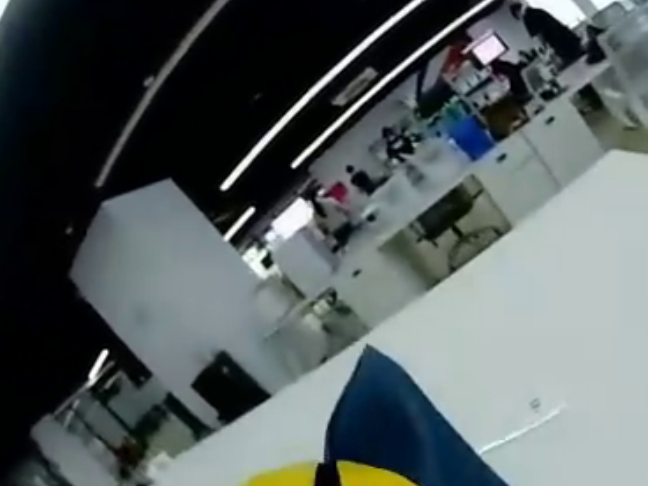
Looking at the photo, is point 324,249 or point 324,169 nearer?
point 324,249

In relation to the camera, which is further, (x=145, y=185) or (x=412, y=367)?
(x=145, y=185)

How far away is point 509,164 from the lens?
196.1 centimetres

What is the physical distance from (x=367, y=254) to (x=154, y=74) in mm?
2010

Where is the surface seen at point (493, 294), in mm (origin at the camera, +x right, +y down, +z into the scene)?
(340, 95, 687)

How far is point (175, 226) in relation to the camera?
3344mm

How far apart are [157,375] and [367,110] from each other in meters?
5.17

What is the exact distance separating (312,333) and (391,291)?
1487 mm

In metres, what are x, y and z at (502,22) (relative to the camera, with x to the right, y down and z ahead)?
(3.197, -4.232, 5.450)

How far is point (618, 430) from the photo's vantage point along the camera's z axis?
24.4 cm

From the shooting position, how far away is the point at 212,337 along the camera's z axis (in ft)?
9.45

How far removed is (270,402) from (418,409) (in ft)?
3.86

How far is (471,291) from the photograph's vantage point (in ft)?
2.57

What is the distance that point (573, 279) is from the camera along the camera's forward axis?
1.685ft

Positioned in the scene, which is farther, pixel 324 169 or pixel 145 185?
pixel 324 169

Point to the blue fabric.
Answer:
(451, 474)

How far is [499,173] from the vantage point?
199.8cm

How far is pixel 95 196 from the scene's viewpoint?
9.238 feet
